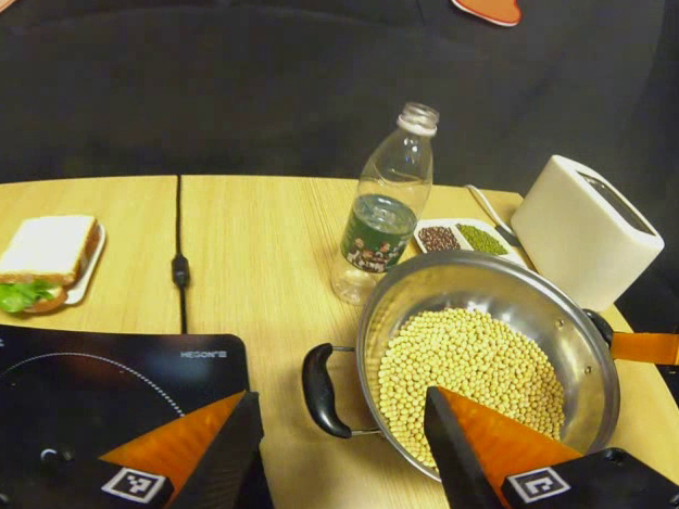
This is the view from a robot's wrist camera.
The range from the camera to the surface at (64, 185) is 39.3 cm.
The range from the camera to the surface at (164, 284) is 32.4 cm.
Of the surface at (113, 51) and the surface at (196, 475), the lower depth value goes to the surface at (196, 475).
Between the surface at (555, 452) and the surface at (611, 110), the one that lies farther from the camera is the surface at (611, 110).
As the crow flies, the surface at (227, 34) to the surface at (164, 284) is 36.0 cm.
